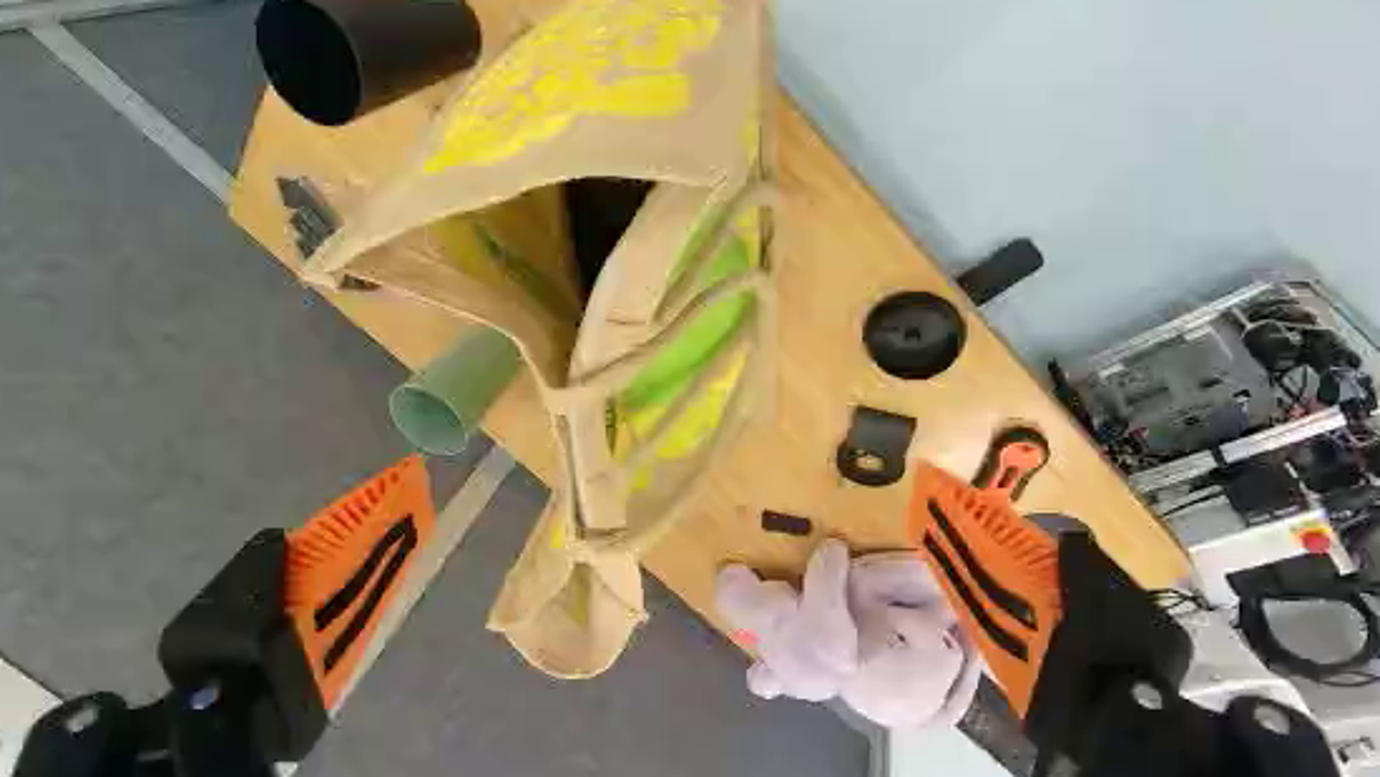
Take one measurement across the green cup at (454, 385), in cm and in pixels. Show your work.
Physical size ≈ 7.6 cm
Endpoints: (433, 360), (480, 416)
Size in the image = √((480 - 433)² + (416 - 360)²) = 73 px
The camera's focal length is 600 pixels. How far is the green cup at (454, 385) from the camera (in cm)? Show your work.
Depth = focal length × physical size / size in the image = 600 × 7.6 / 73 = 62.5 cm
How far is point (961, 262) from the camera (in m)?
1.235
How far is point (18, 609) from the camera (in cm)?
50.9
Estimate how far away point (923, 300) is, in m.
0.556
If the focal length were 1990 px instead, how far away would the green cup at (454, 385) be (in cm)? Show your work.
Depth = focal length × physical size / size in the image = 1990 × 7.6 / 73 = 207.2 cm
